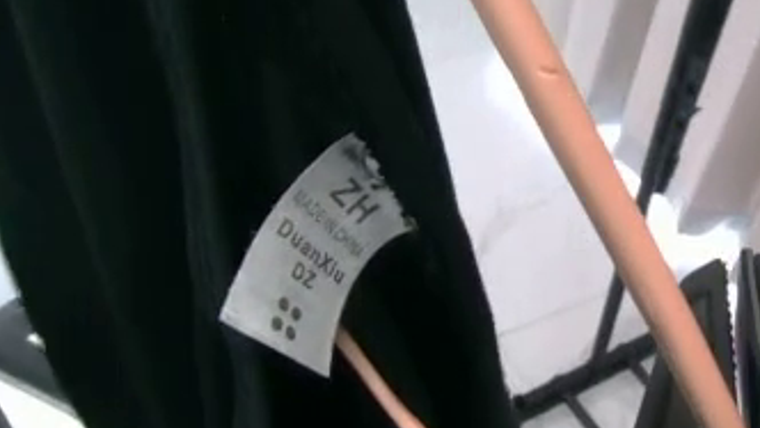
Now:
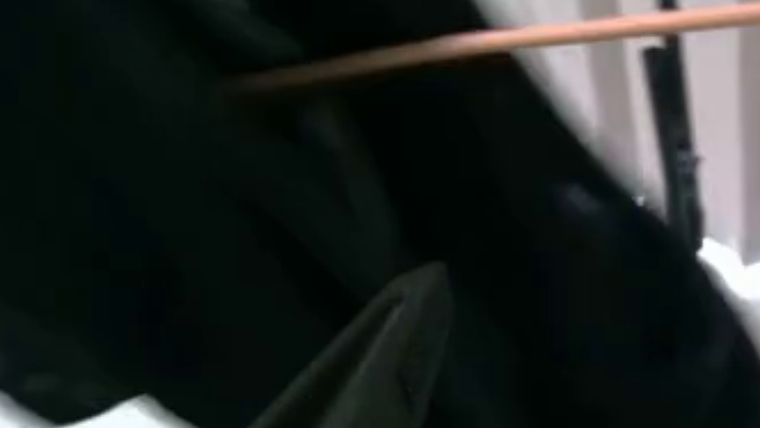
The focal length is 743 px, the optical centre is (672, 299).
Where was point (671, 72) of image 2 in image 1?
[714, 18]
